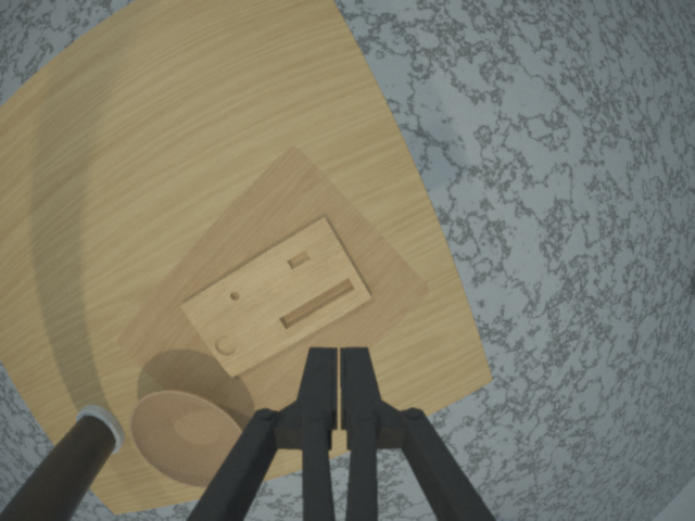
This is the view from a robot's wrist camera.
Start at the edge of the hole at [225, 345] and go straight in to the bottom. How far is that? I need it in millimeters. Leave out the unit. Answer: 5
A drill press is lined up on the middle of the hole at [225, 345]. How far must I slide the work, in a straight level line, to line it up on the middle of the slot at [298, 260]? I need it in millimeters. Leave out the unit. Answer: 149
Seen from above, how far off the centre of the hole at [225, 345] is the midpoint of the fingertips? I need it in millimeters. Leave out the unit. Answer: 168
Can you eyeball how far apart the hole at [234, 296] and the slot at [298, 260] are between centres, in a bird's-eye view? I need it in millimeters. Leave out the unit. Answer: 92
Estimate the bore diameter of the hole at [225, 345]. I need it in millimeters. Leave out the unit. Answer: 29
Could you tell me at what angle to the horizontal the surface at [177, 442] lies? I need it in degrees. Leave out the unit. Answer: 38
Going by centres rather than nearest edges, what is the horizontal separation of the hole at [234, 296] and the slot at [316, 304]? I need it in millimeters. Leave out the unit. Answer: 103
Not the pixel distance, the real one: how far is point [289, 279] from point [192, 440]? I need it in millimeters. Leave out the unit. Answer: 302
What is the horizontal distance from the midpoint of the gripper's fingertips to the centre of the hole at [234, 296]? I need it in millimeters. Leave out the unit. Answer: 114
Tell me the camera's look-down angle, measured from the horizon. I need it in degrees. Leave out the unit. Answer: 79
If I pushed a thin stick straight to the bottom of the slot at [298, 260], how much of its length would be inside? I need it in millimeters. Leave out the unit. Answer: 7
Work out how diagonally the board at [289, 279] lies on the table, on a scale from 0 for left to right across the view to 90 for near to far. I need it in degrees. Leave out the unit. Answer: 30
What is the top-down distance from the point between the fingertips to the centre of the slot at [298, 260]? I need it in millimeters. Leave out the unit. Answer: 22
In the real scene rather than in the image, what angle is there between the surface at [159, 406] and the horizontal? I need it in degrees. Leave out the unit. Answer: 43
